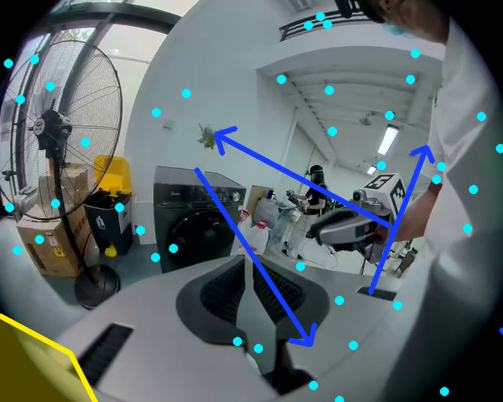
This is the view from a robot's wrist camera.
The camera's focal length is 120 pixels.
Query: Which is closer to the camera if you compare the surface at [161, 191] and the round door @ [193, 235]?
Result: the surface at [161, 191]
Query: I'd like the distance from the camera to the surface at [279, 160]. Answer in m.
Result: 2.18 m
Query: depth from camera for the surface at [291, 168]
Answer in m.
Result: 2.93 m
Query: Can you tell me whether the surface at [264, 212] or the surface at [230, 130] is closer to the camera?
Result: the surface at [230, 130]
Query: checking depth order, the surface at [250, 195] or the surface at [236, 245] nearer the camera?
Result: the surface at [236, 245]
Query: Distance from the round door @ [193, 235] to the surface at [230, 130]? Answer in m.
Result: 1.26 m
